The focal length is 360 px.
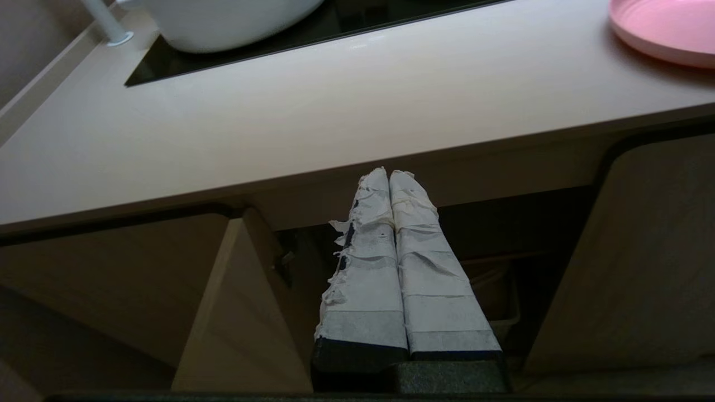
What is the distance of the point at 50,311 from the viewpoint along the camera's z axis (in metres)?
0.639

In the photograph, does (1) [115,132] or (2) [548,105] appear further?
(1) [115,132]

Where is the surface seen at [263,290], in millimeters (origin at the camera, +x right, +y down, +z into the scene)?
(-114, 99, 434)

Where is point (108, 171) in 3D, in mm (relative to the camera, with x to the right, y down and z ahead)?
(-313, -45, 449)

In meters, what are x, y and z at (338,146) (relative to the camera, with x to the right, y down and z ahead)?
(-0.022, -0.063, 0.378)

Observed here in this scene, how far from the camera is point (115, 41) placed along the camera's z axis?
739 mm

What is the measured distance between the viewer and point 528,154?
0.360 m

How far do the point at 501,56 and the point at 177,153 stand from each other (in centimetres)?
40.2

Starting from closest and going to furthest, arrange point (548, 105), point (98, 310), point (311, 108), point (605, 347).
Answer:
point (548, 105) < point (311, 108) < point (98, 310) < point (605, 347)

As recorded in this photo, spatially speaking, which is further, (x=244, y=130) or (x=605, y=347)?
(x=605, y=347)

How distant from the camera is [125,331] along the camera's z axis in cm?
70.4

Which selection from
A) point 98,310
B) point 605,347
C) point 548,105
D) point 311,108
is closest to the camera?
point 548,105

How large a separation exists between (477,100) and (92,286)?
23.99 inches

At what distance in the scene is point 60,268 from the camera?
50.9 cm

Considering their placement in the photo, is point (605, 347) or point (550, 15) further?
point (605, 347)

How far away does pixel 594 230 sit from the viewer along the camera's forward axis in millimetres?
462

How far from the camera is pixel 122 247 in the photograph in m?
0.464

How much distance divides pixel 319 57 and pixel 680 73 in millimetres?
406

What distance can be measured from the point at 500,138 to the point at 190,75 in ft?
1.575

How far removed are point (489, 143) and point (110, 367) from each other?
84.9 centimetres

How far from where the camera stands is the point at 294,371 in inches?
19.59

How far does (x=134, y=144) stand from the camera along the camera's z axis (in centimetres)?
47.4

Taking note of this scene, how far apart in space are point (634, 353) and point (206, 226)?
98.6 centimetres
